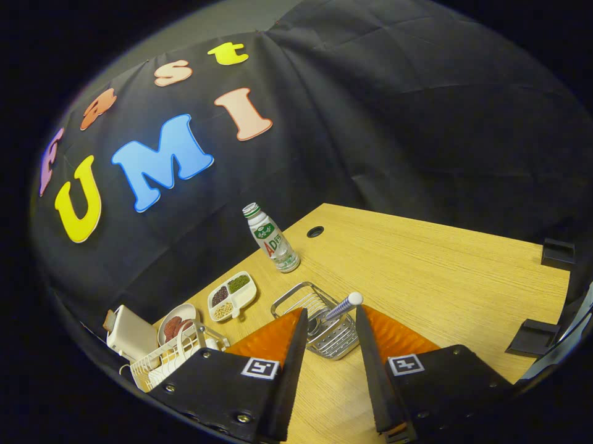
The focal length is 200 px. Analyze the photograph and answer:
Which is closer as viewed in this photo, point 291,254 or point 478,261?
point 478,261

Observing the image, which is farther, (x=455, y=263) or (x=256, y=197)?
(x=256, y=197)

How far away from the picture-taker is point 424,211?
0.774 metres

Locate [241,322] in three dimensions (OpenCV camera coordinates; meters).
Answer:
(-0.138, 0.259, 0.402)

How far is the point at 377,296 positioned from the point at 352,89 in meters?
0.852

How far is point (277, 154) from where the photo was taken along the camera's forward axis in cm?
84.5

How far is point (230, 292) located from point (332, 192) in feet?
2.339

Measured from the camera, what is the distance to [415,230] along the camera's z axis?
0.412 metres

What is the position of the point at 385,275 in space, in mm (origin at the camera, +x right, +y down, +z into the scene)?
(165, 117, 340)

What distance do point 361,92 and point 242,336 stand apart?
3.224ft

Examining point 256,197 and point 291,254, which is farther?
point 256,197

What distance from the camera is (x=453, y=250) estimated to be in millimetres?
296

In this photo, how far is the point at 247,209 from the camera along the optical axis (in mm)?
447

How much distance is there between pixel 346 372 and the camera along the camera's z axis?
0.196m

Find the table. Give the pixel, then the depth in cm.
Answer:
[437, 278], 26.8 cm

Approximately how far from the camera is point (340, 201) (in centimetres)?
100.7

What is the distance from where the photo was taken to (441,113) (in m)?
0.438

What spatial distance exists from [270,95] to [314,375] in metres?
1.112
